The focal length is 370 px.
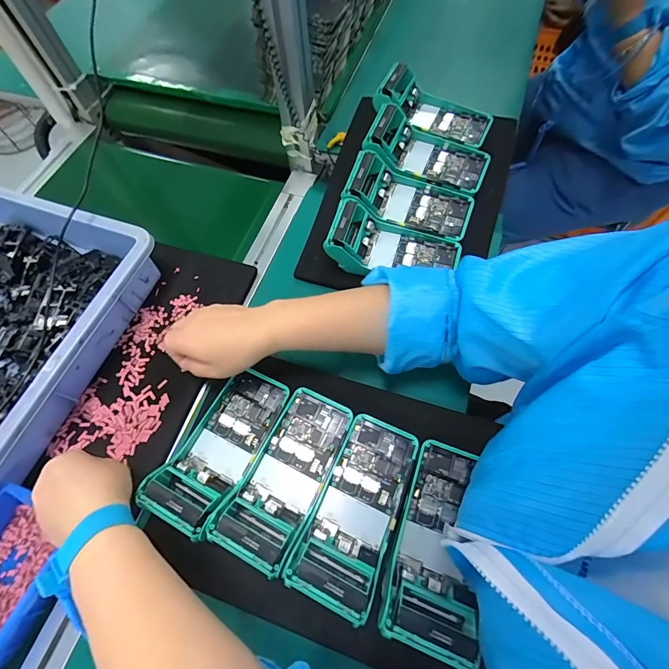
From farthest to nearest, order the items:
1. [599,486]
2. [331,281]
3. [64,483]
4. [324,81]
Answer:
[324,81], [331,281], [64,483], [599,486]

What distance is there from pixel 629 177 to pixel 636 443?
673 millimetres

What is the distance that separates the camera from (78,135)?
65.7cm

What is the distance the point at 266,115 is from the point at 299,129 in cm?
13.9

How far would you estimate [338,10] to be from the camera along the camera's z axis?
52.2 centimetres

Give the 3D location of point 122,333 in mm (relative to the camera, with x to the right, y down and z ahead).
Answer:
(-279, -2, 474)

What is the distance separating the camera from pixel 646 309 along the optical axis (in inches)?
8.42

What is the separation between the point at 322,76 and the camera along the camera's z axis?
1.837ft

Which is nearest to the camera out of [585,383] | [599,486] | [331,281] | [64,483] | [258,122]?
[599,486]

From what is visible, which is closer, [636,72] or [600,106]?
[636,72]

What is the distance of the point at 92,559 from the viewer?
0.848ft

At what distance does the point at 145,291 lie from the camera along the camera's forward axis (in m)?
0.492

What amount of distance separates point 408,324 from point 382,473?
15.9 cm

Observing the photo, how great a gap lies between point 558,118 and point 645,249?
1.927 feet

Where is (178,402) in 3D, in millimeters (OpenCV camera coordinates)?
(-188, 81, 439)

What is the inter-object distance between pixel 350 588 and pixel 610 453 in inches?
8.63

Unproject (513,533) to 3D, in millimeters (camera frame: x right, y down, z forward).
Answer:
(116, 129, 248)

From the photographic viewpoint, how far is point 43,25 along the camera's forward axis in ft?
1.732

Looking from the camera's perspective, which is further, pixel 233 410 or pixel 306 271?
pixel 306 271

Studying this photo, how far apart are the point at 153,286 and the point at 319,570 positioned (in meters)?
0.400

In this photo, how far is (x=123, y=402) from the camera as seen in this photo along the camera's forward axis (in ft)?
1.447

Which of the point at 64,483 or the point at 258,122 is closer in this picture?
the point at 64,483

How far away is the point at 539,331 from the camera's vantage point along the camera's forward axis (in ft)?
0.926
